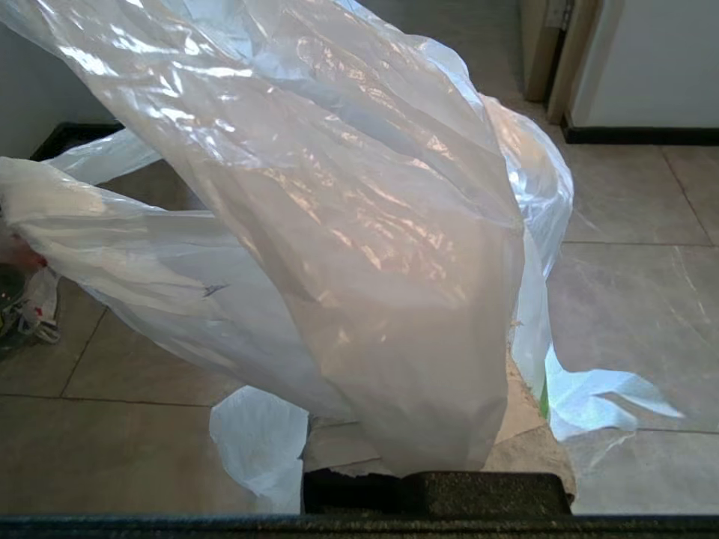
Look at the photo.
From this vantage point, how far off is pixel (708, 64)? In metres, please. 1.077 metres
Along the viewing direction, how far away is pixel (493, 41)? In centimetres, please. 168.6 centimetres
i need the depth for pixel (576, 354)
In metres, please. 0.833 metres
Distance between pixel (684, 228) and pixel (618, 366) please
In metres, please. 0.423 metres
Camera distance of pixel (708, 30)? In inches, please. 40.3 inches
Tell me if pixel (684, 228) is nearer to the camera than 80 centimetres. no
